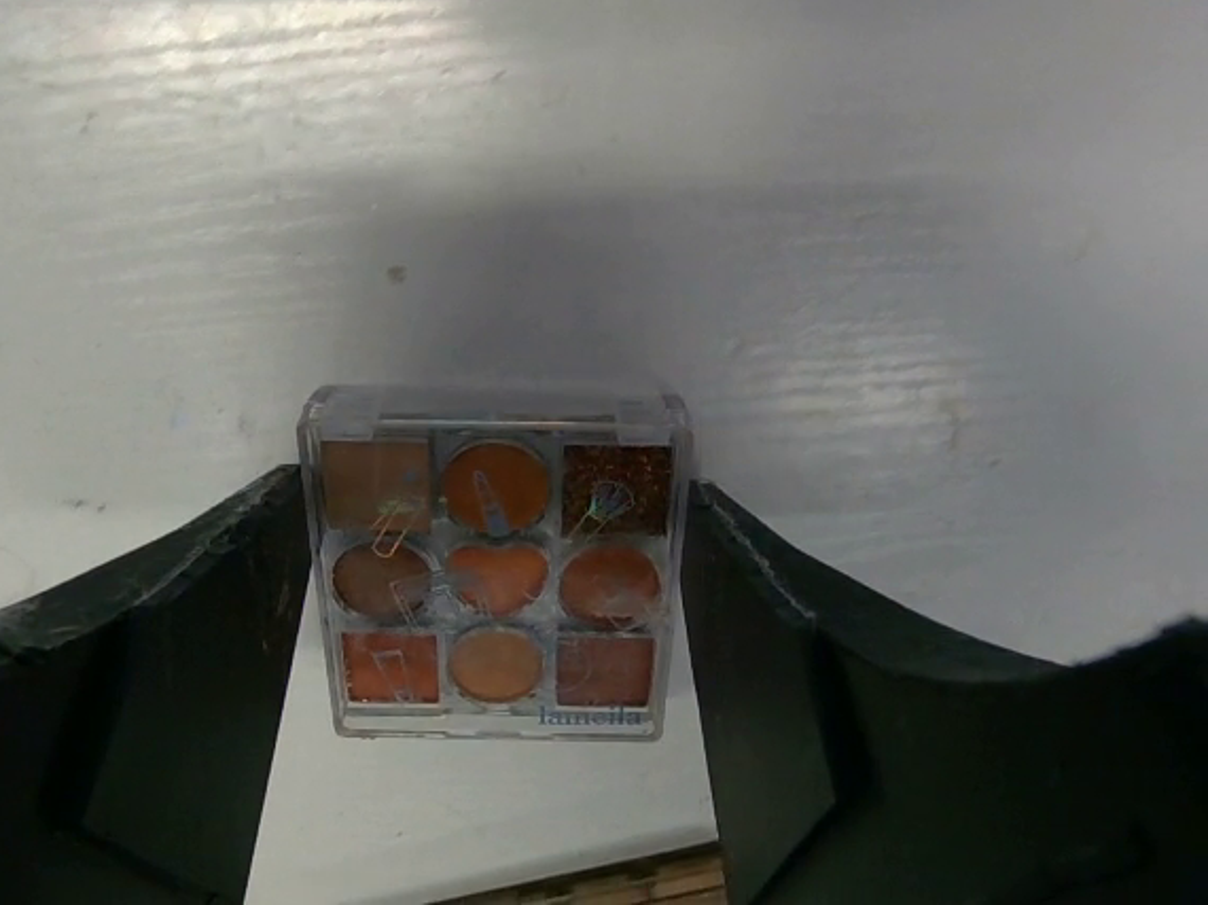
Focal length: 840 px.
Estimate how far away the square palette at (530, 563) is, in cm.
13.9
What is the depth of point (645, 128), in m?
0.12
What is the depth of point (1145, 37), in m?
0.12
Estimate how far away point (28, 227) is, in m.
0.14
